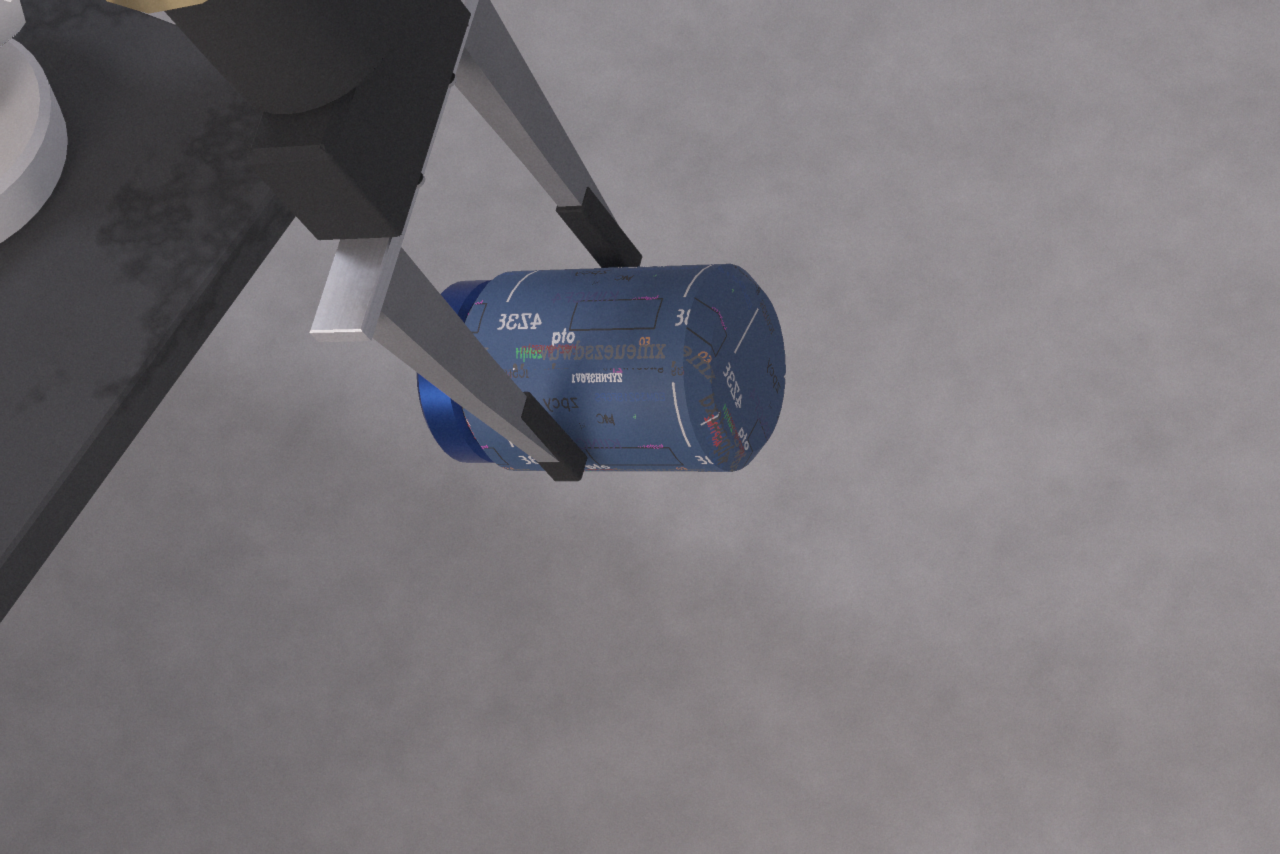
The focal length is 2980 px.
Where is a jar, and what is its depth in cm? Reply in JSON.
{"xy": [625, 365], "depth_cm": 90.1}
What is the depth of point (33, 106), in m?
1.35
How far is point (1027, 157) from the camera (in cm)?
218.2
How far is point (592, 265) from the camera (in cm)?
217.6
